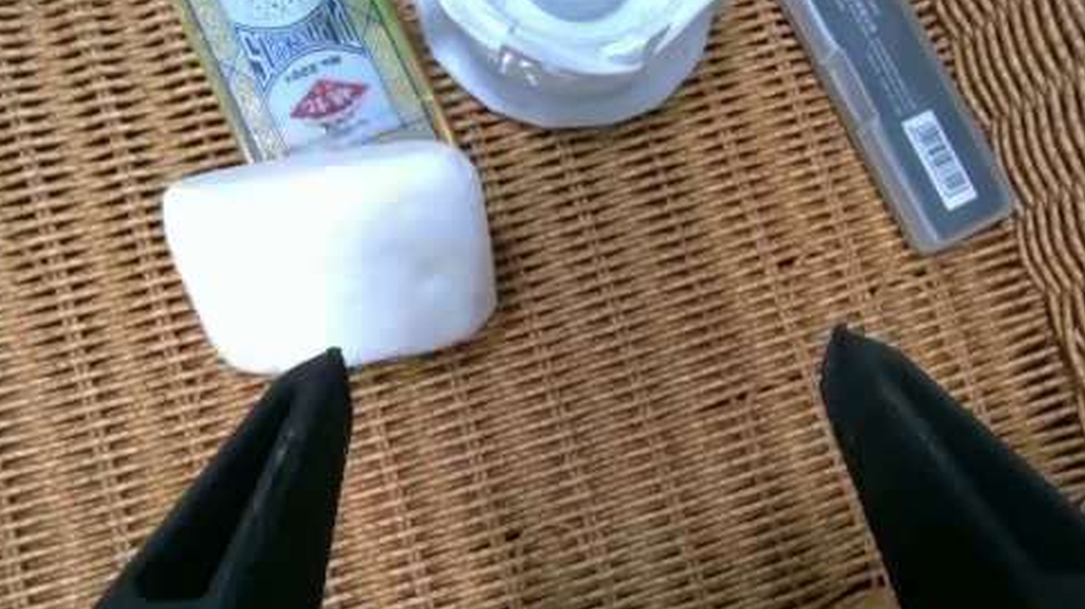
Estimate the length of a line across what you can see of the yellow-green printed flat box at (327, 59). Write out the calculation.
Actual span ≈ 6.1 cm
Edges: (209, 75), (405, 50)
Span in pixels = √((405 − 209)² + (75 − 50)²) = 198 px
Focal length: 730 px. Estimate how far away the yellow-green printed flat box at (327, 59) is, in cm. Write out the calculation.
Distance = focal length × actual span ÷ span in pixels = 730 × 6.1 ÷ 198 = 22.5 cm
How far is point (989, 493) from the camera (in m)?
0.085
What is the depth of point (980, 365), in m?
0.255
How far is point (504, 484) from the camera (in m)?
0.237
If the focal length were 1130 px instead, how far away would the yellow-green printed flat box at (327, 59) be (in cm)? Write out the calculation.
Distance = focal length × actual span ÷ span in pixels = 1130 × 6.1 ÷ 198 = 34.8 cm
